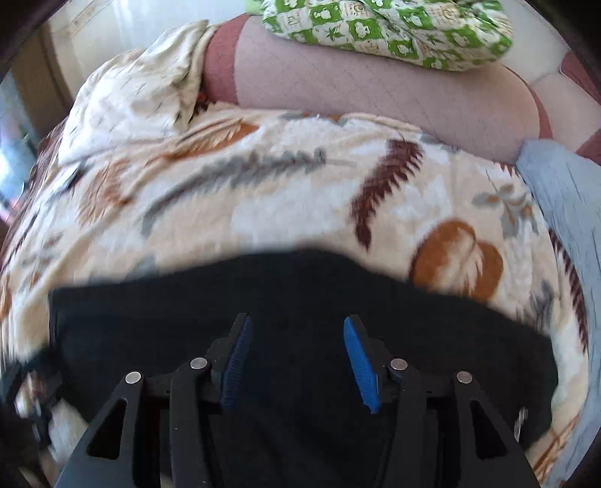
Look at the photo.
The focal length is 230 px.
Tell me how far into the scene the point at <240, 245> sits, measured from the camera. Answer in cm.
~20.8 cm.
Tell me how far into the scene the point at <251, 115> sits, measured from the camera. Answer in cm.
~33.5 cm.
Tell me how far into the scene the point at <468, 363> sits, measured from the camera. Answer in cm.
~13.0 cm.
Tell me how far into the scene the point at <490, 204> sits, measured from the camera. Answer in cm.
~24.0 cm.
